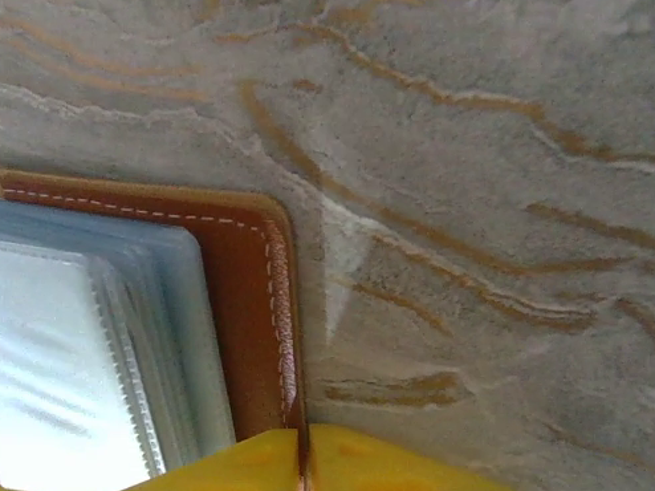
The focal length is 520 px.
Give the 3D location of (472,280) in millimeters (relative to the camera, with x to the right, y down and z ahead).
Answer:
(18, 4, 67)

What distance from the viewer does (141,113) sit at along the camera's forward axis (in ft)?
0.254

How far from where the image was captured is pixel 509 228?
2.43 inches

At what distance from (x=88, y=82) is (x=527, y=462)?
0.087 m

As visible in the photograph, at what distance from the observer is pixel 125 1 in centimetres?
7.0

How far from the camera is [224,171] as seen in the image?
0.076 meters

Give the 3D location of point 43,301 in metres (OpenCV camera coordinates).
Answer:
(-0.045, 0.009, 0.080)

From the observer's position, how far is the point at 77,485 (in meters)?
0.104

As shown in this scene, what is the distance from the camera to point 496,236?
0.206ft

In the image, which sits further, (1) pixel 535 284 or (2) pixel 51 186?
(2) pixel 51 186

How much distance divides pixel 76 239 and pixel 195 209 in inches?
0.77

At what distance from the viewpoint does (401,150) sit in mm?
63

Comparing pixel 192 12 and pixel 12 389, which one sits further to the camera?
pixel 12 389

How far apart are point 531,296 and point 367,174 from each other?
0.082 ft

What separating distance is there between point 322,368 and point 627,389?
1.67 inches

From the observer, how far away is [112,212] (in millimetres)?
83

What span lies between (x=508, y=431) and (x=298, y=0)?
64 millimetres

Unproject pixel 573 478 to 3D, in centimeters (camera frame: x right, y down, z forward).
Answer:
(3.4, 3.2, 7.3)

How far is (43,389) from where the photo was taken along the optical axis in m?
0.091

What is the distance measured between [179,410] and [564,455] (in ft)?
0.196
